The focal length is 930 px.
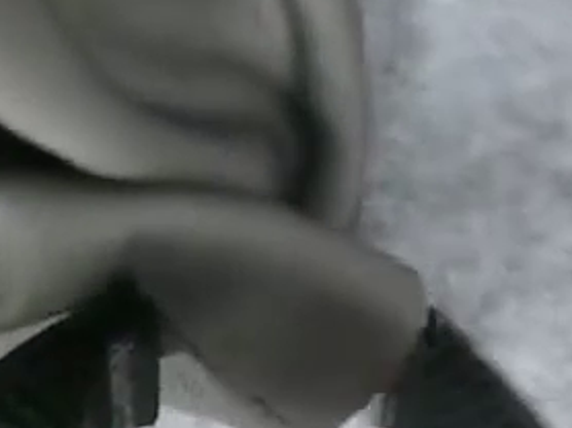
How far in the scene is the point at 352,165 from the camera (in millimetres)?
106

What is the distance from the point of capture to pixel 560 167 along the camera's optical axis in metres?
0.114

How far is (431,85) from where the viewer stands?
4.24 inches

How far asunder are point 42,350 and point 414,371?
0.044m

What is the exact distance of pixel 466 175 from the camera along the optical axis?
0.114 m

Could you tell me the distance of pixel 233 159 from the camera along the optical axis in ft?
0.337

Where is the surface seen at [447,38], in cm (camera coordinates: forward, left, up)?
(10.5, -1.8, 2.0)

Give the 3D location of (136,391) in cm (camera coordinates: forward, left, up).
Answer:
(11.8, 1.9, -2.3)

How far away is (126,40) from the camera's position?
3.80 inches

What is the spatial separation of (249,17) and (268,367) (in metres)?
0.043

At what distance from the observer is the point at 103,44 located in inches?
3.78

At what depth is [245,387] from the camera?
0.117 meters

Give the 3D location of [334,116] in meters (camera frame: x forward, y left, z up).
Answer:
(0.102, -0.005, 0.011)

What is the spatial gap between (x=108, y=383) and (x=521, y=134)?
0.192ft

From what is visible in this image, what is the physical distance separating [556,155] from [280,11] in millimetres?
39

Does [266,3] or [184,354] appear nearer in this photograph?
[266,3]

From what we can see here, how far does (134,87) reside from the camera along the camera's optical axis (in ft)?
0.322

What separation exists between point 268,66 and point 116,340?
41 mm
